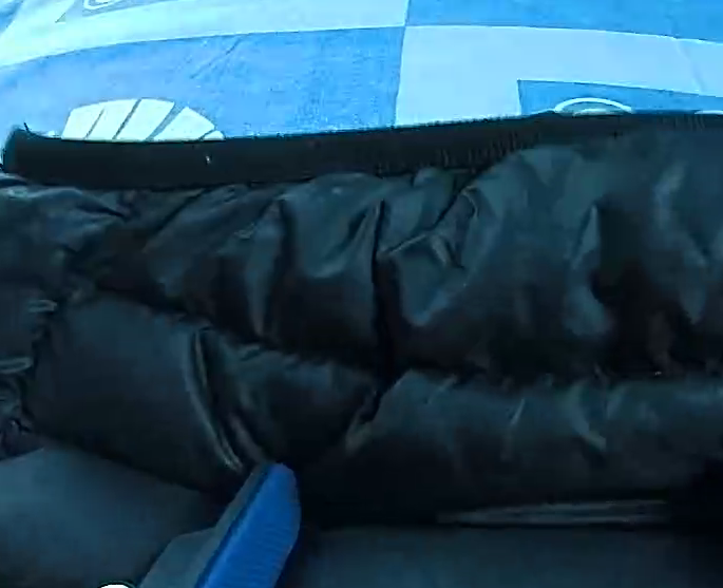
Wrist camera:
Who's closer to the camera, the black puffer jacket seen at (610, 266) or the blue patterned cover seen at (558, 35)? Answer in a sentence.
Of the two, the black puffer jacket seen at (610, 266) and the blue patterned cover seen at (558, 35), the one nearest the camera is the black puffer jacket.

Give me the range from the camera to the point at (39, 572). Answer in a sentence.
In camera coordinates, the point at (39, 572) has a depth of 116 mm.

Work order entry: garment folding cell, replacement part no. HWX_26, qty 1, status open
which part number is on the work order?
HWX_26

depth of the point at (7, 162)
Answer in a sentence.
In camera coordinates, the point at (7, 162) has a depth of 177 mm.

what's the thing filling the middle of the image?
a black puffer jacket

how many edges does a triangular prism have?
9 edges

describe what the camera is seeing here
A shiny black padded garment lies in front of a blue and white patterned cloth, with a blue-tipped gripper finger poking in from the bottom.

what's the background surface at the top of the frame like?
It's a blue and white patterned fabric with large color blocks and printed shapes.

